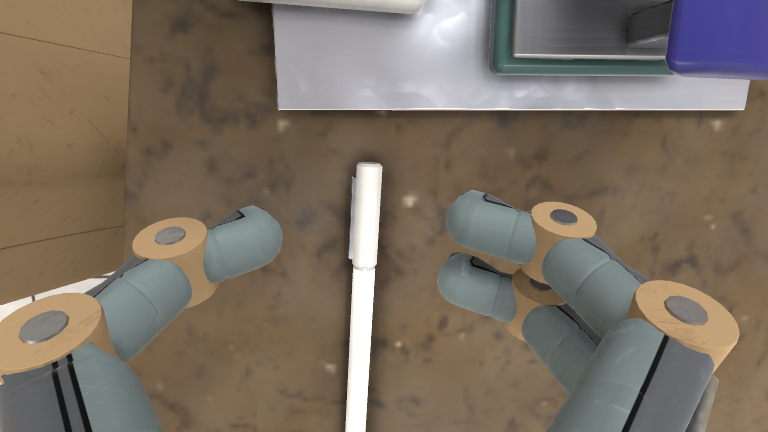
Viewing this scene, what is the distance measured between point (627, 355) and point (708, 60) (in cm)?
9.7

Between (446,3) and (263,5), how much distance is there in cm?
7.1

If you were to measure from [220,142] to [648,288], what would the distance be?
0.515 feet

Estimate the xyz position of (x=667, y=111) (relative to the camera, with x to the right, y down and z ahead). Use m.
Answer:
(0.127, -0.047, 0.188)

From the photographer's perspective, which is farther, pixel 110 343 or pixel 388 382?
pixel 388 382

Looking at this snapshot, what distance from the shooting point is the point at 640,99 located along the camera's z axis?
7.12 inches

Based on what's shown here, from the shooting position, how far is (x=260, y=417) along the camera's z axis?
203 millimetres

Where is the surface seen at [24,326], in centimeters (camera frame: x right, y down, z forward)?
(-6.0, 1.9, 7.0)

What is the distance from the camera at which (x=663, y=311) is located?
67 millimetres

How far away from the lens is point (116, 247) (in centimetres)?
49.3

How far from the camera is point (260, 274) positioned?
0.613 ft

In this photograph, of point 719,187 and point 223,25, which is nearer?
point 223,25

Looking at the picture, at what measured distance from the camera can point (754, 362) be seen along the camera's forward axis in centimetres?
22.4

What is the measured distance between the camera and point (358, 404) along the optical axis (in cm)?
19.6

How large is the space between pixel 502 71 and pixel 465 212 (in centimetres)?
9.2

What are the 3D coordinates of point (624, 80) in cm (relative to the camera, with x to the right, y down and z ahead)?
(10.2, -5.8, 17.8)

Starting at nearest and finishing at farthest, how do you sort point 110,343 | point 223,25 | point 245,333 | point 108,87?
point 110,343 < point 223,25 < point 245,333 < point 108,87

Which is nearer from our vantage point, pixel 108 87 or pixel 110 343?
pixel 110 343

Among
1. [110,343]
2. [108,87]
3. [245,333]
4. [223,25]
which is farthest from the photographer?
[108,87]

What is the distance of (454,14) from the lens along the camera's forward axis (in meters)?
0.166

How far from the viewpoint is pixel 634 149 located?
0.190 metres

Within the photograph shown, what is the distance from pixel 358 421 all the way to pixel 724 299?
19.4 centimetres

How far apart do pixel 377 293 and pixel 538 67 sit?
11.7 cm
